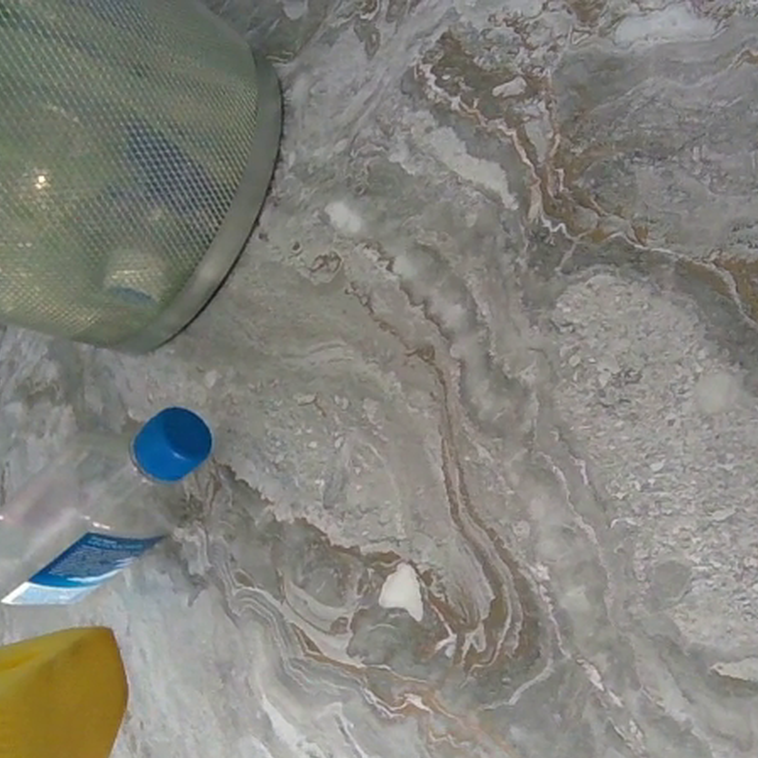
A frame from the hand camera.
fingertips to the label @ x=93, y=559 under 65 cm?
yes
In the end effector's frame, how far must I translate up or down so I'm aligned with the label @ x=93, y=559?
down by 13.2 cm
